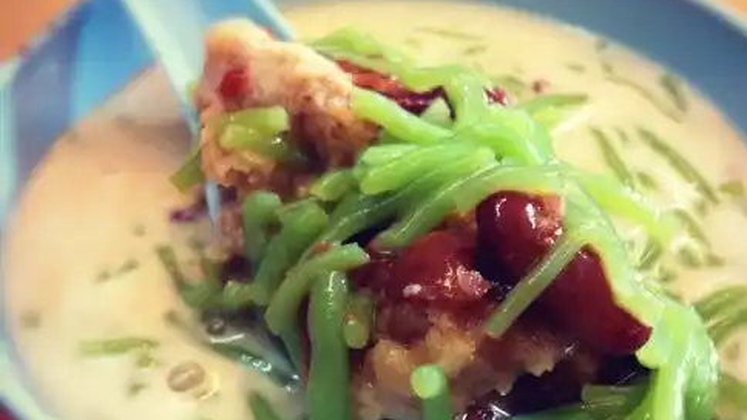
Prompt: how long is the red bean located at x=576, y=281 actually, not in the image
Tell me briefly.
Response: around 0.8 inches

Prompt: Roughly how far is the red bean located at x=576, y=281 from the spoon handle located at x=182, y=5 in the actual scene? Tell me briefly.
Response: I get 3.4 inches.

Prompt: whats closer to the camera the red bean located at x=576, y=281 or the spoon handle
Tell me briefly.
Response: Looks like the red bean.

